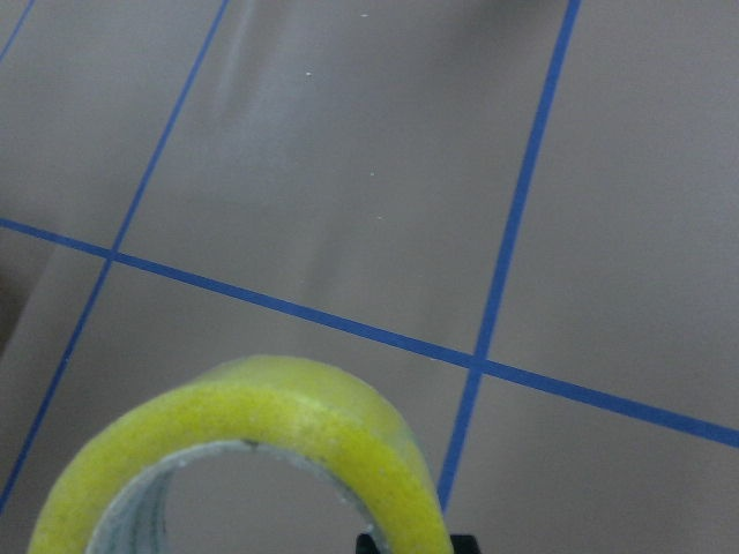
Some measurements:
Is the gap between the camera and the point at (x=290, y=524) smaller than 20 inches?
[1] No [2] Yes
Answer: 2
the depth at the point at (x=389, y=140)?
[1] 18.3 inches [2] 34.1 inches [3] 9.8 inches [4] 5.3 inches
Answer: 1
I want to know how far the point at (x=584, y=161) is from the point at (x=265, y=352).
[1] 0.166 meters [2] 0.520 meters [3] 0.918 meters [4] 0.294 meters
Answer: 4
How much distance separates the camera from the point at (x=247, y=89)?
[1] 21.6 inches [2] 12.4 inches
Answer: 1
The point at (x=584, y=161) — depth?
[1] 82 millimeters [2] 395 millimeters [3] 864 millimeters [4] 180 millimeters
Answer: 2
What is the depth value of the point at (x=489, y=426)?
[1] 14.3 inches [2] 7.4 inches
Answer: 1
